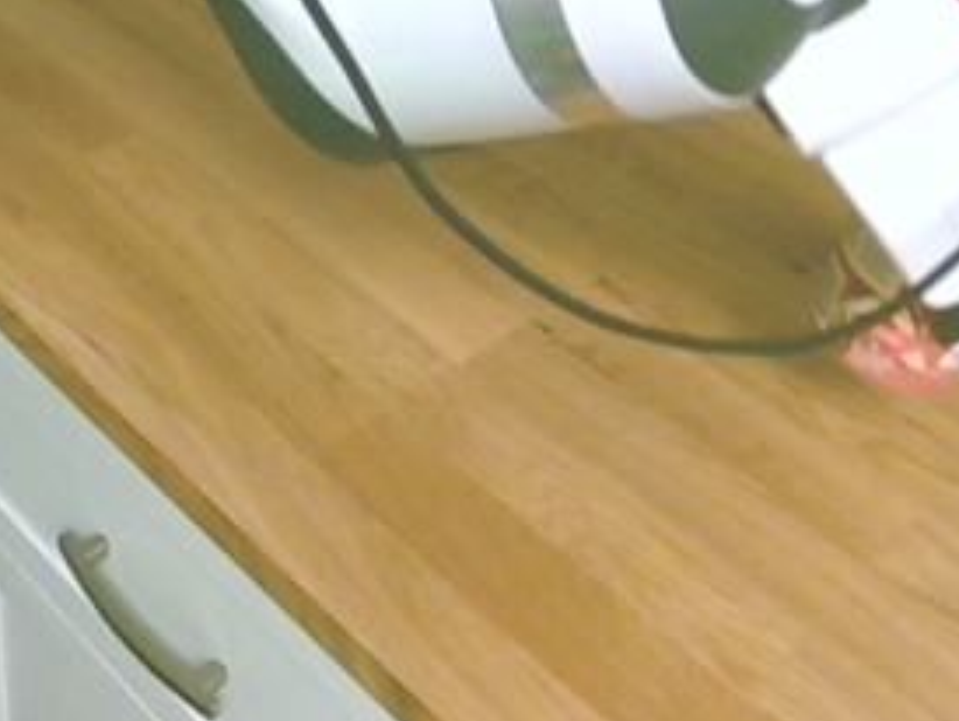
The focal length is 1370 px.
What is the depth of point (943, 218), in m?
0.43
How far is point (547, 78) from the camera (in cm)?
36.9
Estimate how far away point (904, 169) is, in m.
0.42
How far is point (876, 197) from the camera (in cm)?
42.8
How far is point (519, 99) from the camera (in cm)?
38.0
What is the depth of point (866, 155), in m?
0.43
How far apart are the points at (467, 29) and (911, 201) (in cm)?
16.0
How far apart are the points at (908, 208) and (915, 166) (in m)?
0.01
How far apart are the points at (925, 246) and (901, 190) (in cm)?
2.3
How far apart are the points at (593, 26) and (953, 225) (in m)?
0.16
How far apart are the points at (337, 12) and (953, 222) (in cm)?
20.5
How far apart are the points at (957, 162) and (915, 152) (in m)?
0.01
